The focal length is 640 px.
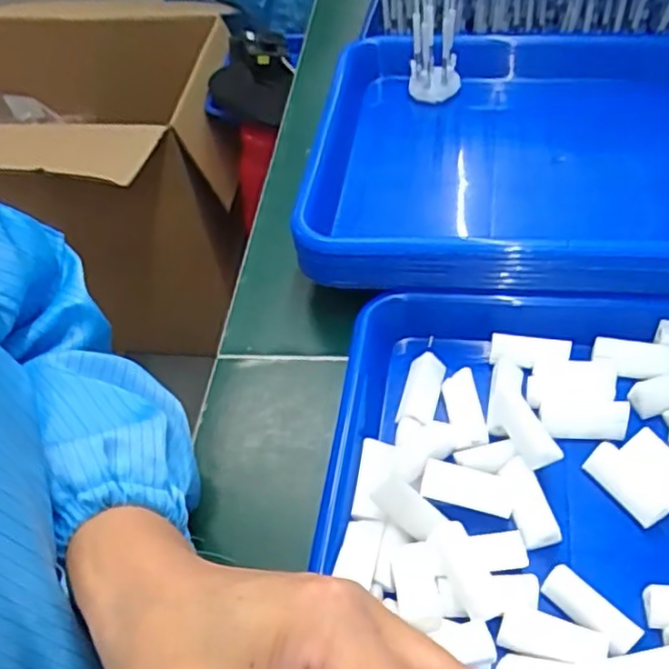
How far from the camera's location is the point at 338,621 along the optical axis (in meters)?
0.172

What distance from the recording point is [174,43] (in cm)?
128.3

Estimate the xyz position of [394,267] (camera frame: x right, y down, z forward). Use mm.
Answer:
(38, -34, 394)

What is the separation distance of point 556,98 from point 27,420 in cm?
47.6

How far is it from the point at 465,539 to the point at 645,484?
0.095 meters

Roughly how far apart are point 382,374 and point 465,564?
0.484 feet

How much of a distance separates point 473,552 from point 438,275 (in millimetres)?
172

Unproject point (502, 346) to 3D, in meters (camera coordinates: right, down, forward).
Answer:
(0.100, 0.011, 0.375)

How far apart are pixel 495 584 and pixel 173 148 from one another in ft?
3.039

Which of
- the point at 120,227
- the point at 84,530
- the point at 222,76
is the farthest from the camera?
the point at 222,76

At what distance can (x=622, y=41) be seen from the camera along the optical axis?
51.6 centimetres

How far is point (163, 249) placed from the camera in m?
1.104

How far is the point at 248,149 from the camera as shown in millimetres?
1162

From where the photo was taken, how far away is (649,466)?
0.307m

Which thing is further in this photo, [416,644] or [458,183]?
[458,183]

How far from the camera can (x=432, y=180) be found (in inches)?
18.66

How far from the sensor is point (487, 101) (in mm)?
553

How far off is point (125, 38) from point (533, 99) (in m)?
1.015

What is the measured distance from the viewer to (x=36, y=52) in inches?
56.85

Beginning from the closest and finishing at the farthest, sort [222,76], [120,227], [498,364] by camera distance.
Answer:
[498,364]
[120,227]
[222,76]

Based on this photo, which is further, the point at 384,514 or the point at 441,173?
the point at 441,173

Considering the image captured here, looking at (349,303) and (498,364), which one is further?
(349,303)

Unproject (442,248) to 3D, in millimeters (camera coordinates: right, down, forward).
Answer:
(64, -44, 381)
